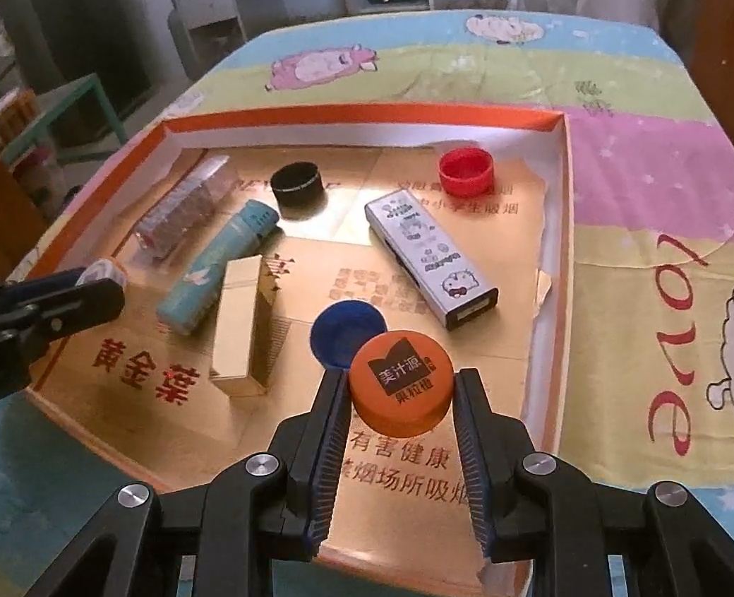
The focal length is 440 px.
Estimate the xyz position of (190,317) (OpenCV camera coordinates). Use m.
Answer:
(-0.083, 0.010, 0.195)

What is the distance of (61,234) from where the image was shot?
24.1 centimetres

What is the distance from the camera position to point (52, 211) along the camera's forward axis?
1.510 meters

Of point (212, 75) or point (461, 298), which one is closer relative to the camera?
point (461, 298)

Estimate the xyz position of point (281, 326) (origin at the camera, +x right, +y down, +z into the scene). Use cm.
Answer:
(-3.8, 1.3, 19.3)

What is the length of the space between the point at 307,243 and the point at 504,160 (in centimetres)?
12.0

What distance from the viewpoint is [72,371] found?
204 mm

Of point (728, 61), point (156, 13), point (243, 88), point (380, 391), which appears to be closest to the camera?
point (380, 391)

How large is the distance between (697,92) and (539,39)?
169 mm

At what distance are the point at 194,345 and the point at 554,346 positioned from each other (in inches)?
6.25

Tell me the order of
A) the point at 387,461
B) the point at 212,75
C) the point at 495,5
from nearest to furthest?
the point at 387,461
the point at 212,75
the point at 495,5

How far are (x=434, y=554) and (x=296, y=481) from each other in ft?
0.255

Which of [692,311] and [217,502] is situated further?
[692,311]

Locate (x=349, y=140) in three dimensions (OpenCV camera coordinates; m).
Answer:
(-0.012, -0.101, 0.268)

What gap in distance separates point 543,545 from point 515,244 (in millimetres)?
157

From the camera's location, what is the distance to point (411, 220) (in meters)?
0.200

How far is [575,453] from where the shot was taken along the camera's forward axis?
0.136 m

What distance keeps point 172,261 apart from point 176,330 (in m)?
0.058

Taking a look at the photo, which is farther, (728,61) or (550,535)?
(728,61)

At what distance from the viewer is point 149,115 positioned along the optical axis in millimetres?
2127

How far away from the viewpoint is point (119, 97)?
220.2 cm

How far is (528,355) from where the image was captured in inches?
6.38

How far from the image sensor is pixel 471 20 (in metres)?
0.415
